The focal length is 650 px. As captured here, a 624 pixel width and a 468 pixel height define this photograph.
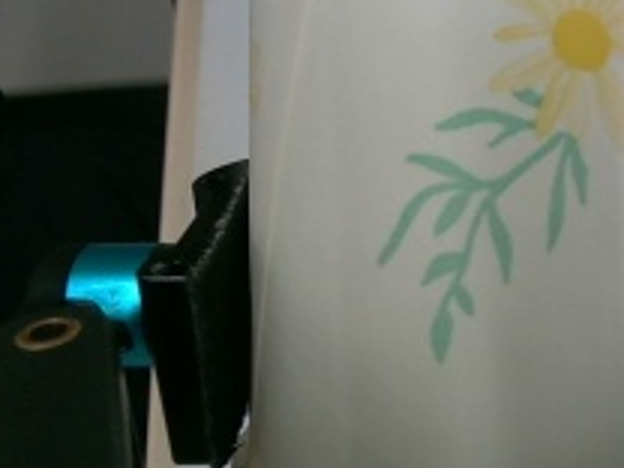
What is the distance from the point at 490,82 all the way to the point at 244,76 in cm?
23.9

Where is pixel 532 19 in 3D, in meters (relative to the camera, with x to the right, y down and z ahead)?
(0.023, -0.022, 0.065)

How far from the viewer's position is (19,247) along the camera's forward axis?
1.382ft

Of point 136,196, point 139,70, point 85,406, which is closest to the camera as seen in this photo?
point 85,406

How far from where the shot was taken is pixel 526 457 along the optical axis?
6.5 cm

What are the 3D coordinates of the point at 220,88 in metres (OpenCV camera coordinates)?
(-0.039, -0.064, 0.294)

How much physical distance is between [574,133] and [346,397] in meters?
0.037

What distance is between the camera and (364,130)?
6.8cm

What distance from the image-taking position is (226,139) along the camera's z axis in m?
0.284

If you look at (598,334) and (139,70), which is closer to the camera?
(598,334)

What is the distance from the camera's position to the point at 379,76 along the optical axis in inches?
2.67

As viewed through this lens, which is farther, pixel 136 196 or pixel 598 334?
pixel 136 196

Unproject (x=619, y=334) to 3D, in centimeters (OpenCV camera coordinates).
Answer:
(3.3, 1.1, 6.6)

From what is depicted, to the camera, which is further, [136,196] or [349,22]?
[136,196]

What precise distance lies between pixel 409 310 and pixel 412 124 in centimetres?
1.9

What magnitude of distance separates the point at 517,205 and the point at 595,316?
1.5 centimetres

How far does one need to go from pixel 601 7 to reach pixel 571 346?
37 millimetres

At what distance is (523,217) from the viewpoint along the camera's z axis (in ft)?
0.215

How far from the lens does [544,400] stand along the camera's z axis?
0.214ft

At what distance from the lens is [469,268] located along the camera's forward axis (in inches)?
2.59

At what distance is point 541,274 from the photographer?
2.58 inches

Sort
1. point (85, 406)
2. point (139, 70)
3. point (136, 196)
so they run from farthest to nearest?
1. point (139, 70)
2. point (136, 196)
3. point (85, 406)

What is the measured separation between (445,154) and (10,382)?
0.157 ft
